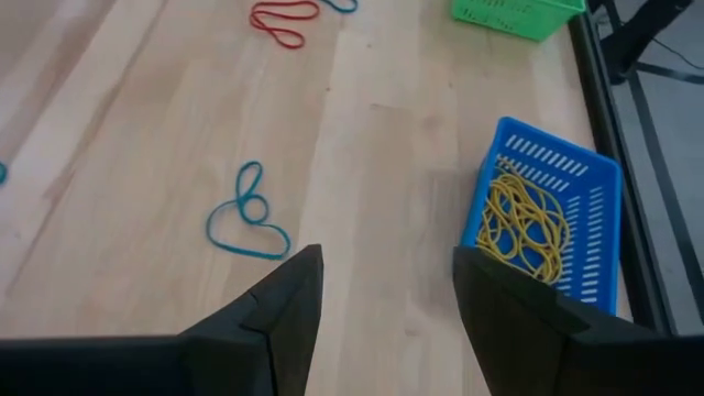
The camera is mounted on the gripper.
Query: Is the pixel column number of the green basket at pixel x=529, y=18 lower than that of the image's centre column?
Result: no
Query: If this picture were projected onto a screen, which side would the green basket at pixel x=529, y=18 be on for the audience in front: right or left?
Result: right
